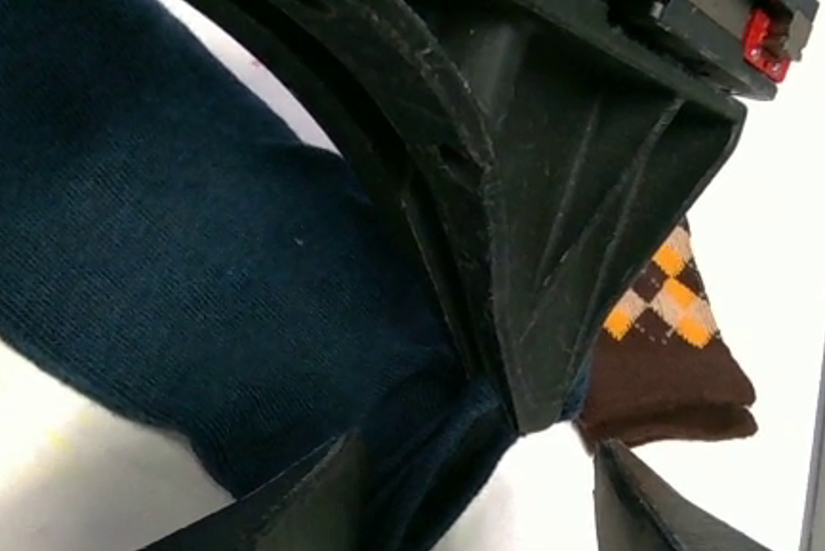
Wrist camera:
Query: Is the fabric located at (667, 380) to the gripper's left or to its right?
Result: right
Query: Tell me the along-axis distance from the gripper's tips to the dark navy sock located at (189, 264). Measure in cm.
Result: 3.6 cm
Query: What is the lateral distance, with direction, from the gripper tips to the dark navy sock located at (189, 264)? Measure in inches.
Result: left 2.5 in
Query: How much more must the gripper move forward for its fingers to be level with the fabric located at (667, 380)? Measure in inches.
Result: 2.4 in
